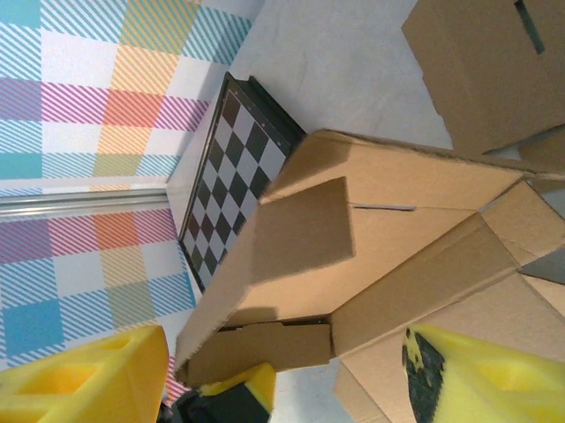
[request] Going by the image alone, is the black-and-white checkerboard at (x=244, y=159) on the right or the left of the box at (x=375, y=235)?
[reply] left
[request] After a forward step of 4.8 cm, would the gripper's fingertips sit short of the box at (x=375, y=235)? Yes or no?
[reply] yes
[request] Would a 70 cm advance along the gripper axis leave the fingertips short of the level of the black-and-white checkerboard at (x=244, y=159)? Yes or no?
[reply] no
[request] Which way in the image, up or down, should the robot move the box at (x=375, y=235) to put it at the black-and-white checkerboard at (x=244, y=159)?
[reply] up
